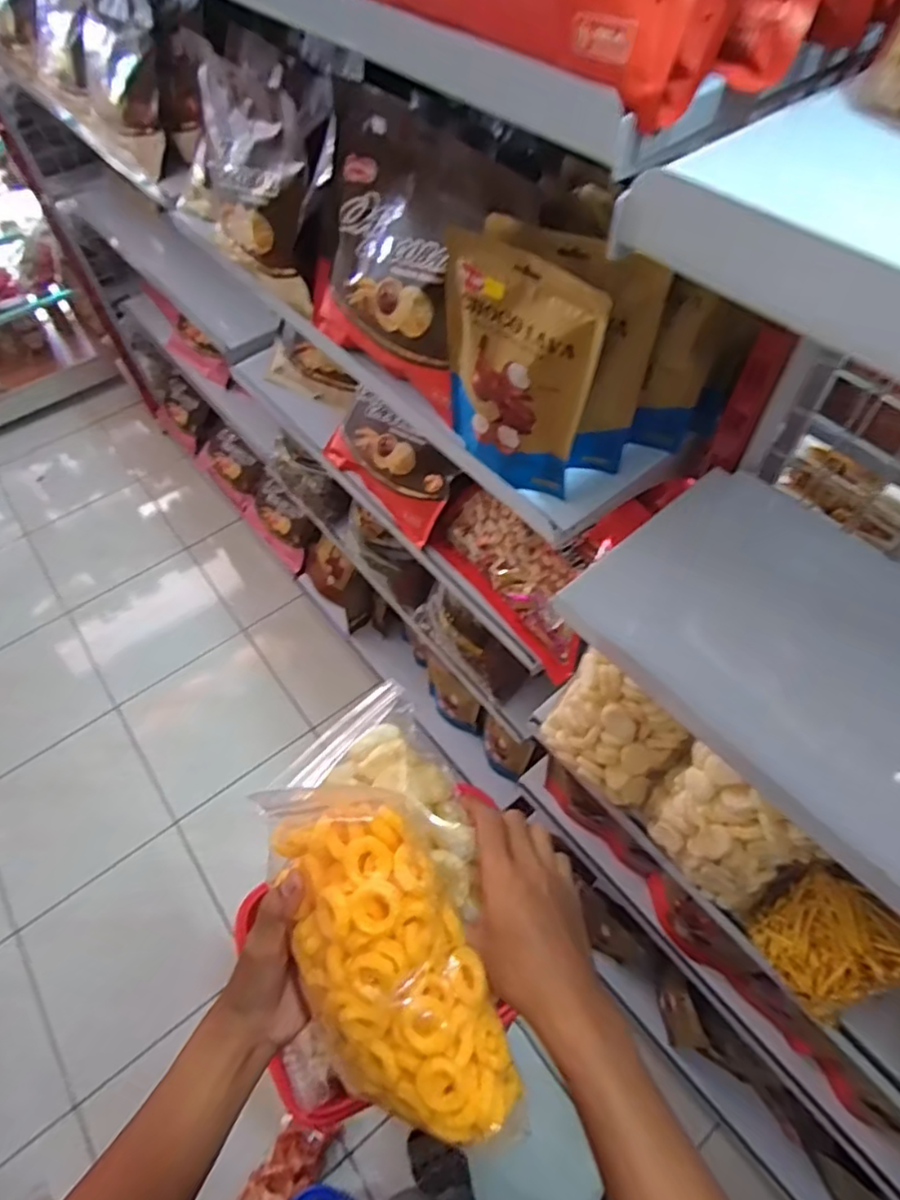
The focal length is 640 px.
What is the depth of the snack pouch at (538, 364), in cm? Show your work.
Opposite edges: (524, 250), (524, 490)
Physical span ≈ 23.1 cm
Span in pixels = 490 − 250 = 240 px
Depth = focal length × physical span / span in pixels = 640 × 23.1 / 240 = 61.6 cm
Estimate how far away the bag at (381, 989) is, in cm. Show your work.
Opposite edges: (319, 792), (455, 1144)
Physical span ≈ 26.1 cm
Span in pixels = √((455 − 319)² + (1144 − 792)²) = 377 px
Depth = focal length × physical span / span in pixels = 640 × 26.1 / 377 = 44.3 cm
